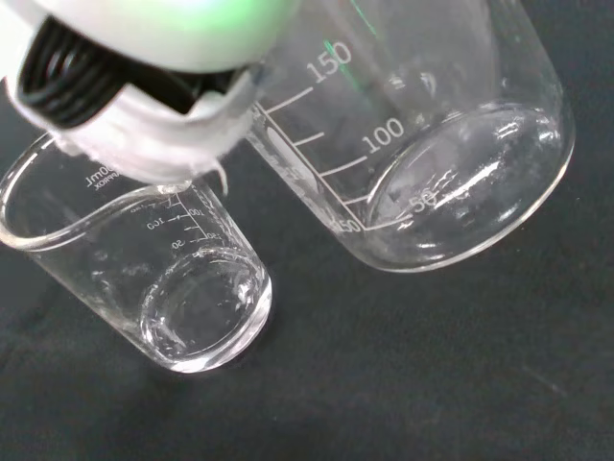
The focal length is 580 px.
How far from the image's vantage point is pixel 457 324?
0.723 feet

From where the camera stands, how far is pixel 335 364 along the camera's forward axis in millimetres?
226

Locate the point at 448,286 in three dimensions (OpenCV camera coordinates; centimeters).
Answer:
(5.5, 2.2, 23.2)

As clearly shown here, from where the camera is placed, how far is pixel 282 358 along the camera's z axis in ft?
0.775

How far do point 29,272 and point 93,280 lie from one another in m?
0.151

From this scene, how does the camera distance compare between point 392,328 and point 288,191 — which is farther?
point 288,191

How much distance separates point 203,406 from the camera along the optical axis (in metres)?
0.234

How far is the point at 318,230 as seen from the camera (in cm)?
27.6

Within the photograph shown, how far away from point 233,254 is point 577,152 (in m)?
0.154

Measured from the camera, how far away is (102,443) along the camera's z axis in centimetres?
23.8

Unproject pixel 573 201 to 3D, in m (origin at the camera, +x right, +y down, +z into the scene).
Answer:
(0.106, -0.012, 0.239)

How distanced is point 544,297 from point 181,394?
0.482 feet

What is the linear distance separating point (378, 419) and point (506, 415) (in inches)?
1.67

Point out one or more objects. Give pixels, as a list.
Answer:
- standing beaker [153, 279]
- held beaker [432, 134]

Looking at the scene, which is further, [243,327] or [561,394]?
[243,327]

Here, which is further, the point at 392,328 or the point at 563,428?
the point at 392,328

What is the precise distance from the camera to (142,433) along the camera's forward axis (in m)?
0.235

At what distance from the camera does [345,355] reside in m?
0.227
